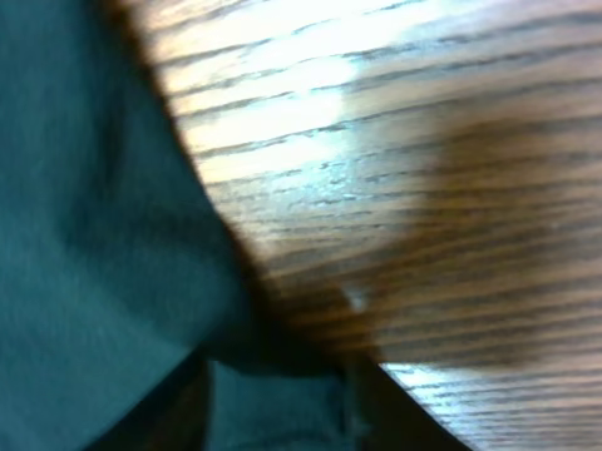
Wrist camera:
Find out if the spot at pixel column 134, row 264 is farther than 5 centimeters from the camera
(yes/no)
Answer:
Yes.
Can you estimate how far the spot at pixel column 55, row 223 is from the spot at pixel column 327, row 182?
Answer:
7.3 centimeters.
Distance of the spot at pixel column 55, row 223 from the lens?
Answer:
10.4 centimeters.
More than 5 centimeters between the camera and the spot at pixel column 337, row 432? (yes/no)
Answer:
Yes.
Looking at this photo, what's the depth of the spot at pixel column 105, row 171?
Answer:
9.9 centimeters.
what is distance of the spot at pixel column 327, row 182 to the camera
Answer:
9.4 centimeters.
